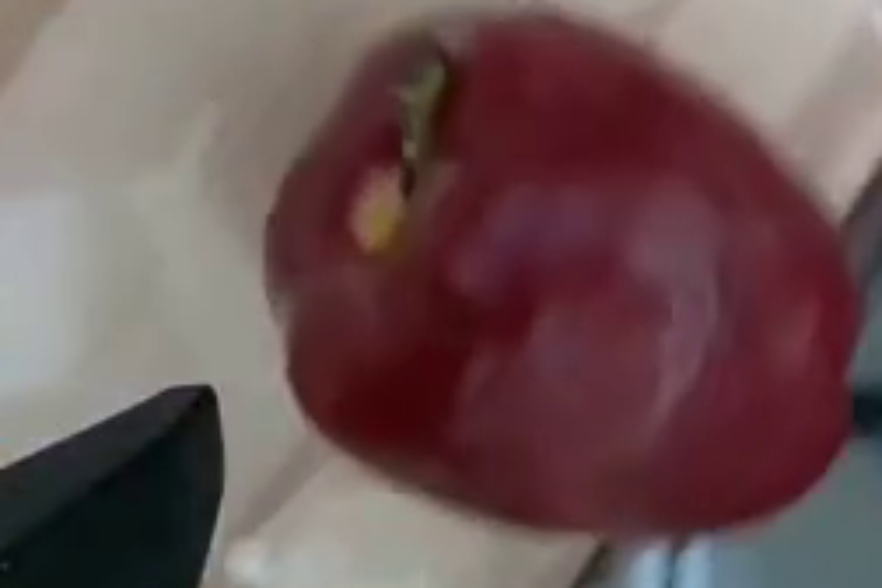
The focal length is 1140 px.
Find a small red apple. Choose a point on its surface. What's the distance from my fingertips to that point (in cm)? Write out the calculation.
Where the fingertips would meet: at (647, 438), depth ≈ 11.0 cm
Small red apple: at (565, 274), depth ≈ 11.7 cm
Ahead = object depth − fingertip depth = 11.7 − 11.0 = 0.7 cm
Right of the fingertips ≈ -0.8 cm
Down from the fingertips ≈ -1.5 cm
Total distance = √(ahead² + right² + down²) = √(0.7² + (-0.8)² + (-1.5)²) = 1.8 cm
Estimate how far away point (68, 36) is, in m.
0.153
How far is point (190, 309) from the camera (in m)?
0.173
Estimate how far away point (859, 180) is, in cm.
21.7
